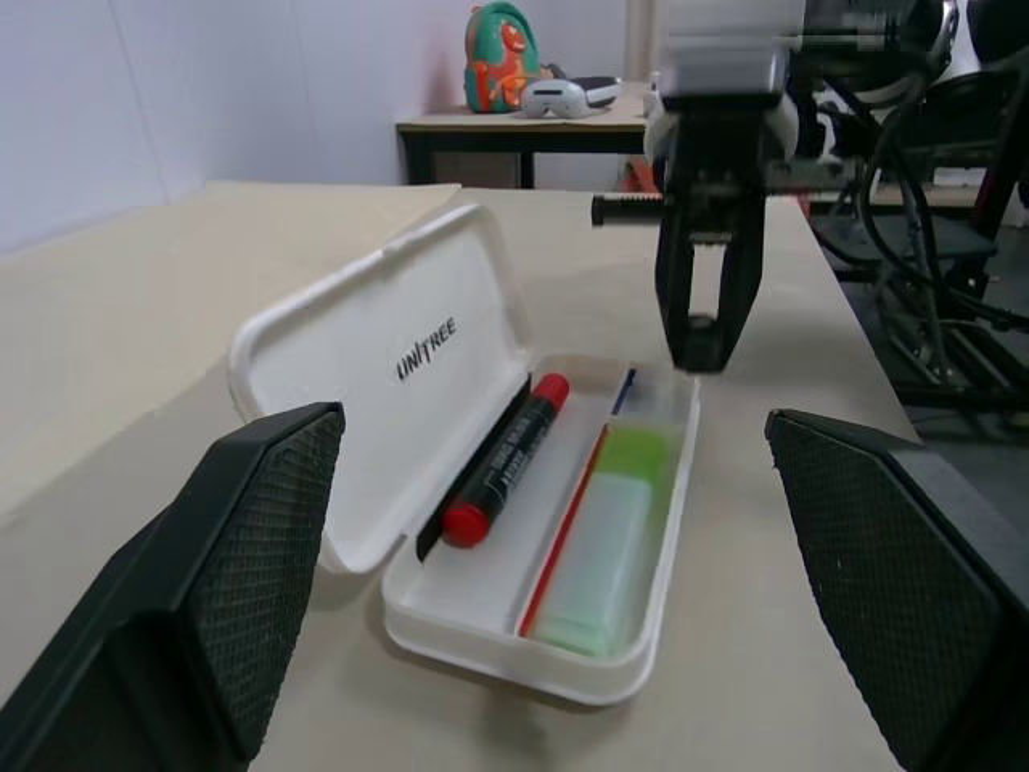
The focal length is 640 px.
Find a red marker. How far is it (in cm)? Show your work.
Location: (499, 460)
Edge pixels: (492, 449), (523, 472)
Size in the image = sqrt((523 - 492)**2 + (472 - 449)**2) = 39 px
Physical size ~ 1.6 cm
Distance from the camera = focal length * physical size / size in the image = 640 * 1.6 / 39 = 26.3 cm
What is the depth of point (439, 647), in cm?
20.2
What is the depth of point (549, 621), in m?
0.204
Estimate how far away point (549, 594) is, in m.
0.215
